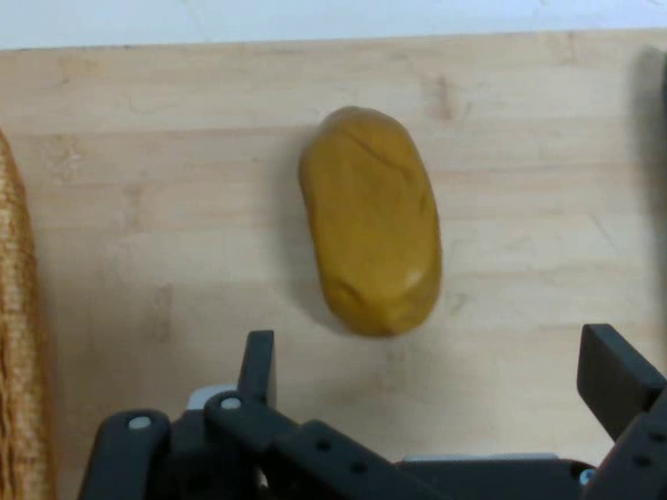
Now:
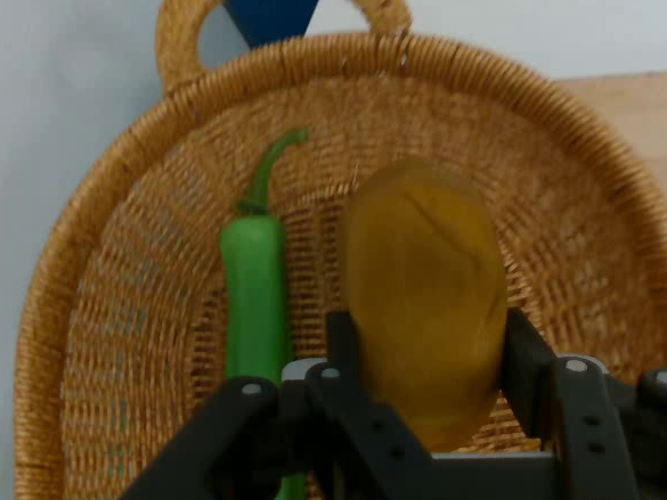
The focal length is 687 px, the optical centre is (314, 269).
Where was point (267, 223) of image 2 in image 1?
out of view
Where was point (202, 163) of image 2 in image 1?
out of view
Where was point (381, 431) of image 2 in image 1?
on the gripper
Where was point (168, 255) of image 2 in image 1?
out of view
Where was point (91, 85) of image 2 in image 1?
out of view
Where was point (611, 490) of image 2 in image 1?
on the gripper
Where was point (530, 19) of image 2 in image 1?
out of view
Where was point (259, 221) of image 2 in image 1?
out of view
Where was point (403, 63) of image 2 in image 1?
out of view
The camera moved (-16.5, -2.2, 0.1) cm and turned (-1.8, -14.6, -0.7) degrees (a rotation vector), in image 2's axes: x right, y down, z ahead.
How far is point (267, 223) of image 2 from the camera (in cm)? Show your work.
Match in image 1: out of view, so can't triangulate
Depth ≈ 32.9 cm
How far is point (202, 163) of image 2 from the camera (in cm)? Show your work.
Match in image 1: out of view, so can't triangulate
Depth ≈ 33.9 cm
